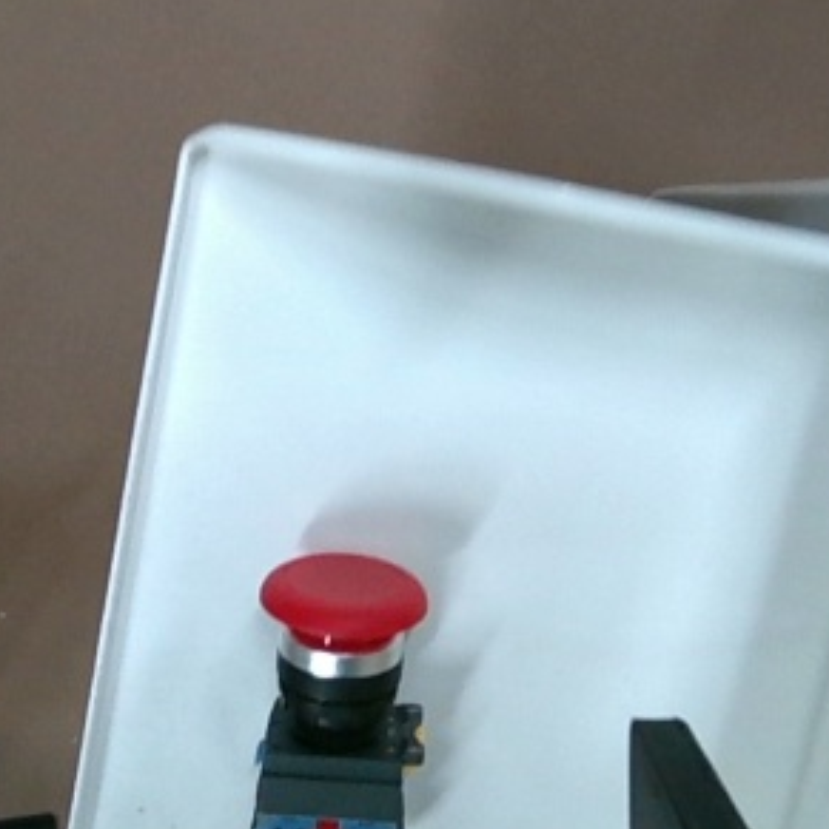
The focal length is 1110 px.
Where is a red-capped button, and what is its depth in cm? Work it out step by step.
Location: (348, 605)
Edges: (263, 602), (425, 602)
Span in pixels = 425 - 263 = 162 px
Actual span ≈ 3.6 cm
Depth = focal length × actual span / span in pixels = 1110 × 3.6 / 162 = 24.7 cm
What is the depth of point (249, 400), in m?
0.265
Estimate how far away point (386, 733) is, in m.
0.254
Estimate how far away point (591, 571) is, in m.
0.271
